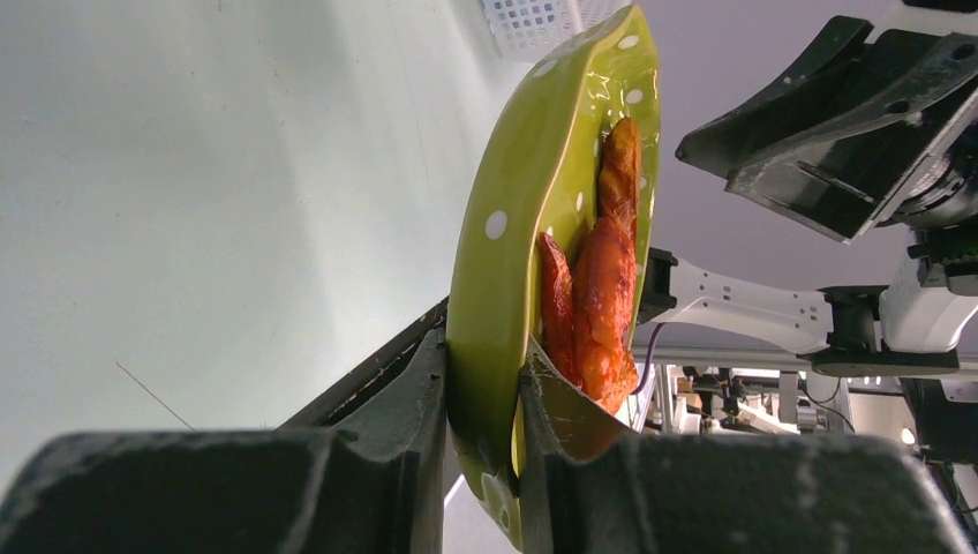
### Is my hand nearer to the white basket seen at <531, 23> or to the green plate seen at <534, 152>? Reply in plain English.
Between the green plate seen at <534, 152> and the white basket seen at <531, 23>, the end-of-arm tool is nearest to the green plate.

